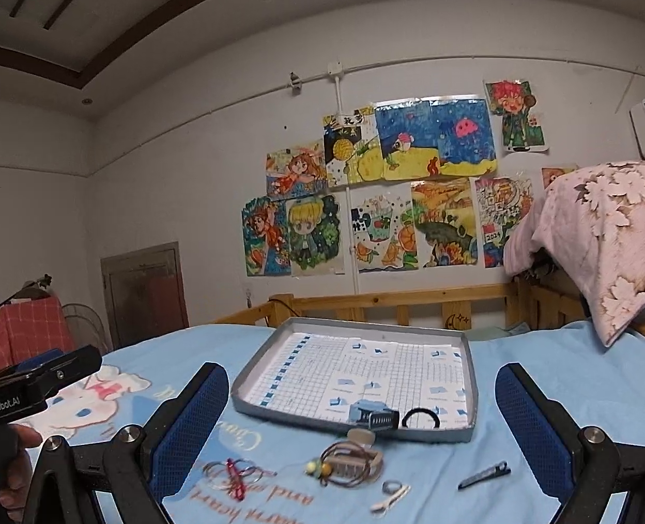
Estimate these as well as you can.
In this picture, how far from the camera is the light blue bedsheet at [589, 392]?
about 28.3 centimetres
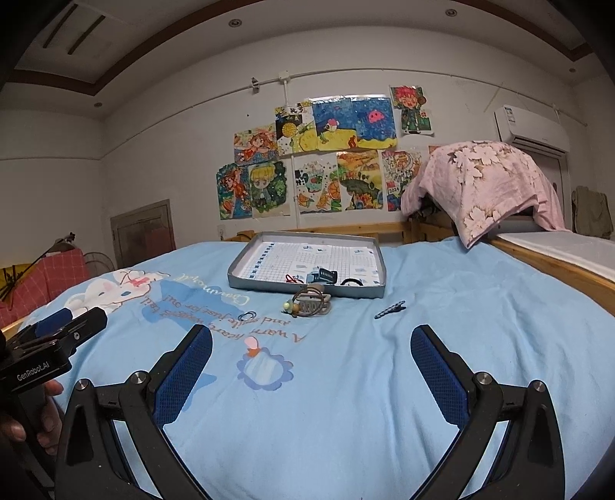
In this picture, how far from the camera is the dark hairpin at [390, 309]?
about 37.2 centimetres
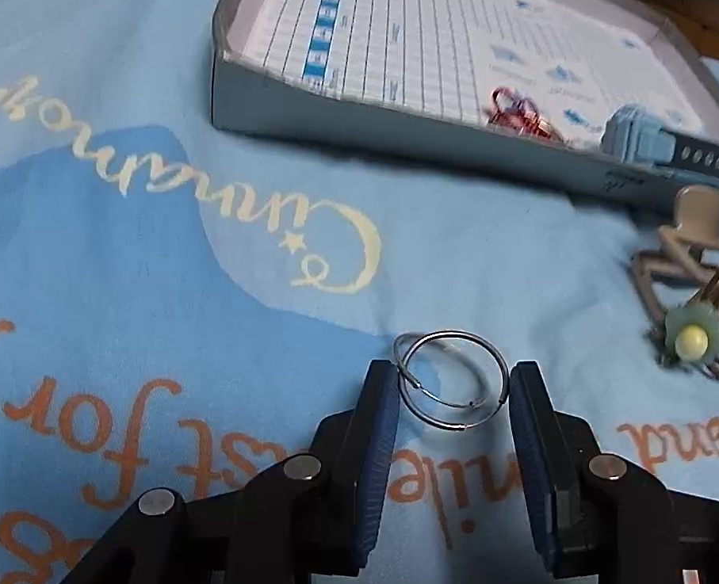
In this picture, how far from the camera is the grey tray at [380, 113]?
about 17.4 centimetres
